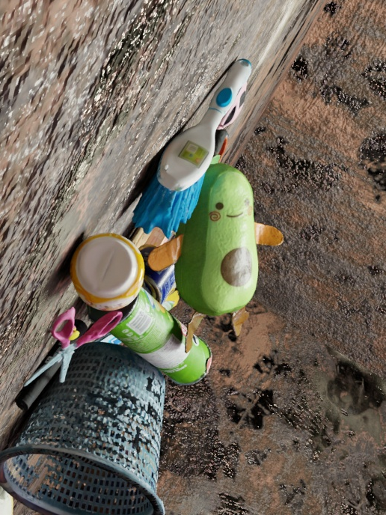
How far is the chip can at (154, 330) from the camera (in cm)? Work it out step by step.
Opposite edges: (122, 309), (202, 379)
Physical span parallel to the image plane ≈ 13.4 cm
Span in the image = sqrt((202 - 122)^2 + (379 - 309)^2) = 106 px
Focal length ≈ 690 px
Distance = focal length * physical span / span in the image = 690 * 13.4 / 106 = 87.2 cm
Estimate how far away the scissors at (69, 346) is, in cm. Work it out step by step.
Opposite edges: (24, 385), (122, 313)
Physical span parallel to the image plane ≈ 13.1 cm
Span in the image = sqrt((122 - 24)^2 + (385 - 313)^2) = 122 px
Distance = focal length * physical span / span in the image = 690 * 13.1 / 122 = 74.1 cm
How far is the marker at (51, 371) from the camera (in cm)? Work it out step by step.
Opposite edges: (85, 322), (19, 407)
Physical span parallel to the image plane ≈ 12.4 cm
Span in the image = sqrt((85 - 19)^2 + (407 - 322)^2) = 108 px
Distance = focal length * physical span / span in the image = 690 * 12.4 / 108 = 79.2 cm
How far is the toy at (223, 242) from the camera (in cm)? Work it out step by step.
Opposite edges: (217, 157), (186, 351)
Physical span parallel to the image plane ≈ 24.9 cm
Span in the image = sqrt((217 - 186)^2 + (351 - 157)^2) = 196 px
Distance = focal length * physical span / span in the image = 690 * 24.9 / 196 = 87.7 cm
